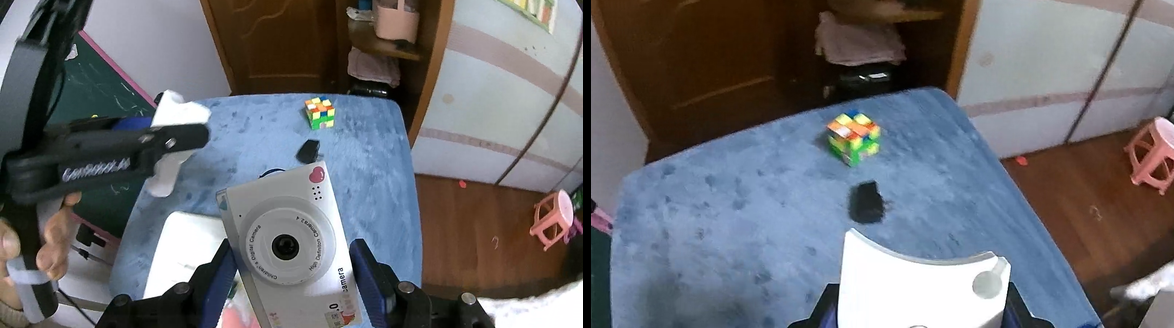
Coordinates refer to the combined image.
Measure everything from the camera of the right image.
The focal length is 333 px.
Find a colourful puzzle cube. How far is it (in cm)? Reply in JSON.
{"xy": [853, 139], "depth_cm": 45.4}
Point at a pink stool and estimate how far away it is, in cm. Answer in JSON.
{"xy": [1160, 152], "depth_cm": 131.3}
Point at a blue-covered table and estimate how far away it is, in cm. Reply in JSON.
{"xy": [717, 233], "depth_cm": 40.5}
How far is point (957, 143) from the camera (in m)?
0.542
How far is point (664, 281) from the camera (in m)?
0.352
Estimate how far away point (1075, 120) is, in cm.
142.2
